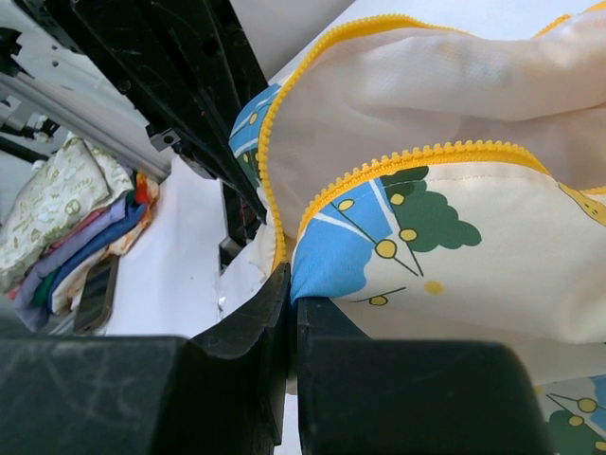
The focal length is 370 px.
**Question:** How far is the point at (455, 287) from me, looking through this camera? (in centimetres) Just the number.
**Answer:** 11.6

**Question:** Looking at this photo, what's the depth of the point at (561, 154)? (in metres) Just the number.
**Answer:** 0.190

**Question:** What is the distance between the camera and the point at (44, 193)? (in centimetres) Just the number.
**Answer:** 73.7

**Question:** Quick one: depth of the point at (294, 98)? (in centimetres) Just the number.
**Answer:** 16.7

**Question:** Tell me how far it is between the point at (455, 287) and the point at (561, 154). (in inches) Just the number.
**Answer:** 5.0

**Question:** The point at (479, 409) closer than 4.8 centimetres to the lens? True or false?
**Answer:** true

